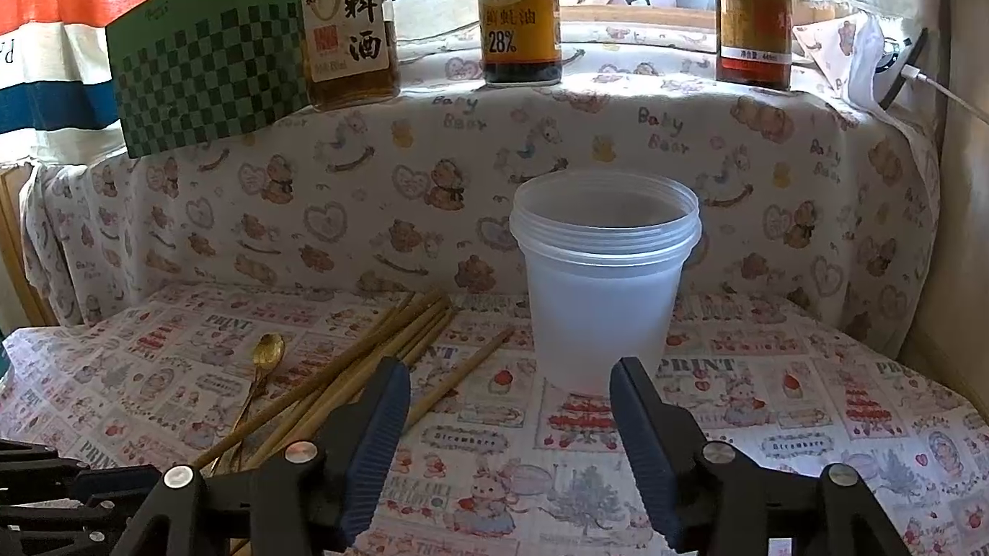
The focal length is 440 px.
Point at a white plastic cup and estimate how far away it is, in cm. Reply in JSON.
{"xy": [605, 241], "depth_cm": 18.2}
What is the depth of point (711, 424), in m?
0.203
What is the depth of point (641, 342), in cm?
21.4
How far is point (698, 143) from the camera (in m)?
0.262
